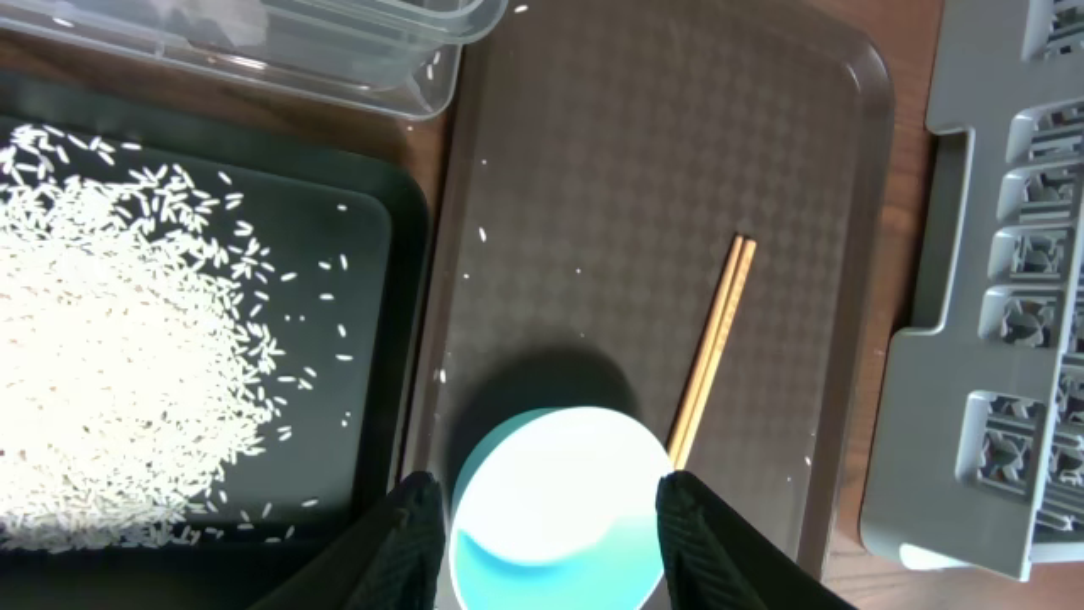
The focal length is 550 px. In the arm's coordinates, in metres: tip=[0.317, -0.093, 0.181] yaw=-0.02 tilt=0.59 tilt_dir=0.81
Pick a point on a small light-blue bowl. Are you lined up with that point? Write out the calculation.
Small light-blue bowl: pixel (554, 531)
Going straight down, the gripper lands at: (385, 363)
Offset right in the image ≈ 0.092 m
Offset up in the image ≈ -0.098 m
Image right, in the arm's axes = (cos(yaw), sin(yaw)) = (cos(-0.02), sin(-0.02)) = (1.000, -0.020)
Image up, in the arm's axes = (-sin(yaw), cos(yaw)) = (0.020, 1.000)
Move = offset right × image right + offset up × image up = 0.092 × (1.000, -0.020) + (-0.098) × (0.020, 1.000) = (0.090, -0.100) m
Goal = tip + move = (0.317, -0.093) + (0.090, -0.100) = (0.407, -0.193) m
Length of the move = √(0.090² + (-0.100)²) = 0.135 m
Lined up (within 0.02 m)? 0.135 ≥ 0.02, so no
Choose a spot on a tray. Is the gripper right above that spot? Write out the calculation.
Tray: pixel (674, 124)
Going straight down, the gripper lands at: (385, 363)
Offset right in the image ≈ 0.164 m
Offset up in the image ≈ 0.133 m
Image right, in the arm's axes = (cos(yaw), sin(yaw)) = (cos(-0.02), sin(-0.02)) = (1.000, -0.020)
Image up, in the arm's axes = (-sin(yaw), cos(yaw)) = (0.020, 1.000)
Move = offset right × image right + offset up × image up = 0.164 × (1.000, -0.020) + 0.133 × (0.020, 1.000) = (0.167, 0.130) m
Goal = tip + move = (0.317, -0.093) + (0.167, 0.130) = (0.484, 0.037) m
Length of the move = √(0.167² + 0.130²) = 0.212 m
Lined up (within 0.02 m)? 0.212 ≥ 0.02, so no
